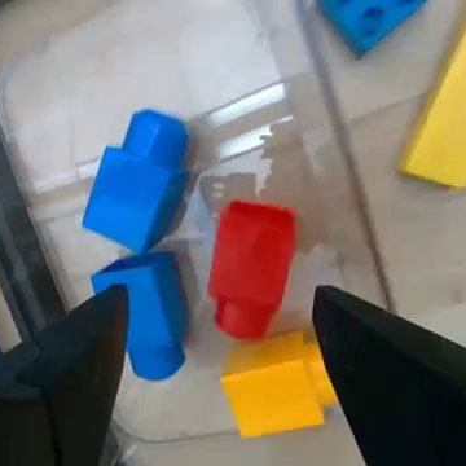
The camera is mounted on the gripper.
If a plate must go to the left of both the small red plastic cube block near (258, 225) and the blue block near (145, 272) in the image, which one must it go beside, the blue block near (145, 272) or the small red plastic cube block near (258, 225)? Format: JSON
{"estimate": "the blue block"}
If the arm slides the small red plastic cube block near (258, 225) to the left in the image, does that move it away from or toward the blue block near (145, 272)? Format: JSON
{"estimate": "toward"}
